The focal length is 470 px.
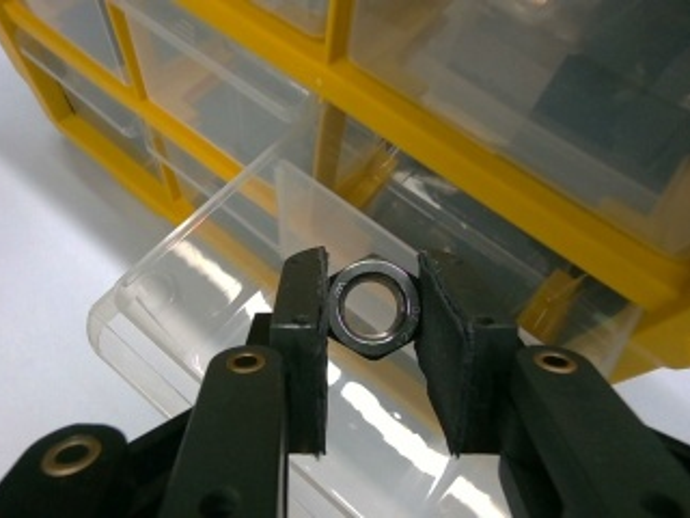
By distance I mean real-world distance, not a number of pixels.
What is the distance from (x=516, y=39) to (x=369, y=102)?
47mm

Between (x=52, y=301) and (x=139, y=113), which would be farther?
(x=52, y=301)

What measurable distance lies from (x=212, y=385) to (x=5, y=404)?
299mm

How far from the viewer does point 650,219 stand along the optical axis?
122 millimetres

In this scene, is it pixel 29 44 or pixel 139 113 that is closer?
pixel 139 113

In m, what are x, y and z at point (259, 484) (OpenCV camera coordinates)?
(-0.009, 0.024, 0.049)

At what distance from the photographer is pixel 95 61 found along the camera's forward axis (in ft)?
0.861

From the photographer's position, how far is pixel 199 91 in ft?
0.710

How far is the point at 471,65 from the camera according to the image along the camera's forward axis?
124mm

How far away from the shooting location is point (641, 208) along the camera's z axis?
12.1 cm

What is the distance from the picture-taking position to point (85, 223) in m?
0.348

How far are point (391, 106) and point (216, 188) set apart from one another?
143mm

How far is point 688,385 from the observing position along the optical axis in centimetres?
34.7

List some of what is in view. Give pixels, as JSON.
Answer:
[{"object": "steel hex nut", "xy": [371, 307]}, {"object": "open clear drawer", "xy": [190, 324]}]

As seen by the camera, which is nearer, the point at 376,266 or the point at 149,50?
the point at 376,266

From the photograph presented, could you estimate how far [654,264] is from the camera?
0.126 metres

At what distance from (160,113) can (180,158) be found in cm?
2.6

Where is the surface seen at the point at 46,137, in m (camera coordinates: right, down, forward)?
(-0.248, -0.101, 0.380)
